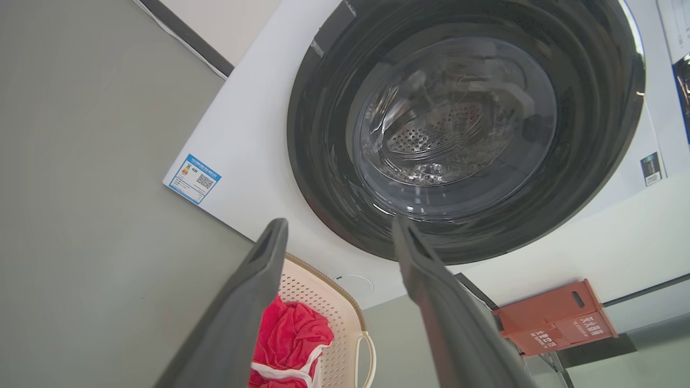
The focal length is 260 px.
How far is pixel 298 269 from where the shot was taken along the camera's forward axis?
61.1cm

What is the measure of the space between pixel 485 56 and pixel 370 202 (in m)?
0.322

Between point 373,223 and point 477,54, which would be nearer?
point 477,54

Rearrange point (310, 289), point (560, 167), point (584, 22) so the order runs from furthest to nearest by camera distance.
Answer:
point (310, 289)
point (560, 167)
point (584, 22)

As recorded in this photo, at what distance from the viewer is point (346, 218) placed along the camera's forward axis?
0.575 metres

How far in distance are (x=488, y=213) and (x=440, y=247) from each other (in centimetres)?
11.9

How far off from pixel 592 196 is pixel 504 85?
25.3 centimetres

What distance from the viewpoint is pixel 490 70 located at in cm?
40.4

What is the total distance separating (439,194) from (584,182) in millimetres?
249

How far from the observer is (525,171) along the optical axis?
48.8cm

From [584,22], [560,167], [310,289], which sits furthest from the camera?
[310,289]

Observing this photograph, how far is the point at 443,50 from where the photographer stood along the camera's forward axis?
1.252ft

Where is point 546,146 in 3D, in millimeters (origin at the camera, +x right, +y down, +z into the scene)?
(344, -99, 440)

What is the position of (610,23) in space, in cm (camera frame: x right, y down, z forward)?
(34.9, -23.8, 32.1)

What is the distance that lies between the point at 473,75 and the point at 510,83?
0.191 ft

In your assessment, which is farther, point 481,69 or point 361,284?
point 361,284

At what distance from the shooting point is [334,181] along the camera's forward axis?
53.8cm

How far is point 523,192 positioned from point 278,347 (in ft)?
1.863

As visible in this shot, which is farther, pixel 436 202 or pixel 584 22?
pixel 436 202

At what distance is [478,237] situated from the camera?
0.549 m

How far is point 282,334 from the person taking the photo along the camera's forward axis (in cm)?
55.5

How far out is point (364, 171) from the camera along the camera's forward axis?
0.546m

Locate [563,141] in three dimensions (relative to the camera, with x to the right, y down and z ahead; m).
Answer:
(0.355, -0.103, 0.416)
